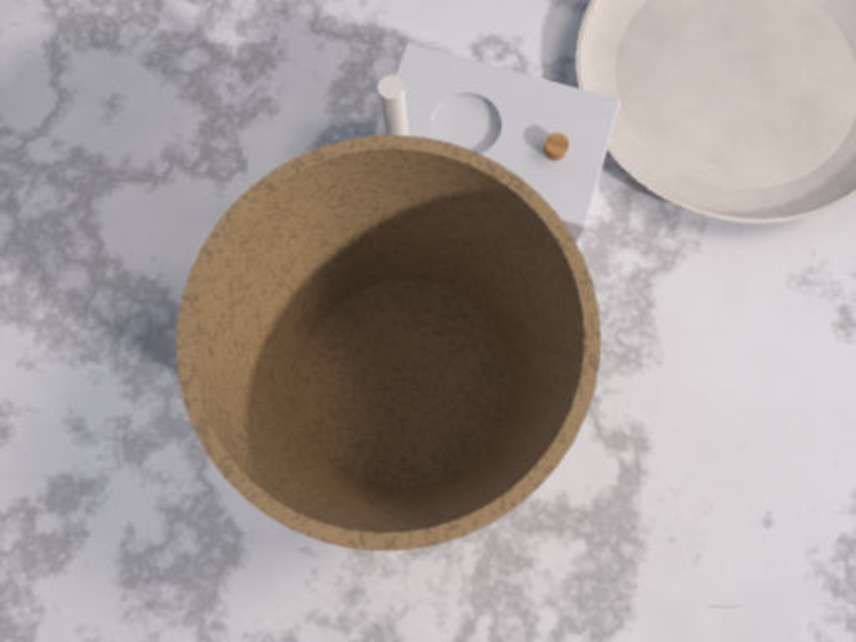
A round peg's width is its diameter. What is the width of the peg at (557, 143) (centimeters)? 1 cm.
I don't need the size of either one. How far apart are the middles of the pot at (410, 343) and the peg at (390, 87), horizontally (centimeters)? 9 cm.
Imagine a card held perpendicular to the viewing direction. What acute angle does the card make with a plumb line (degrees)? 77 deg.
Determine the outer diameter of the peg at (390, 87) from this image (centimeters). 1 cm.
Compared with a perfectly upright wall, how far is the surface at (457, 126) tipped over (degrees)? 90 deg.
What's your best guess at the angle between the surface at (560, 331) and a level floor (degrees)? 84 deg.
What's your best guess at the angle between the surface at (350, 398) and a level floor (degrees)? 0 deg.
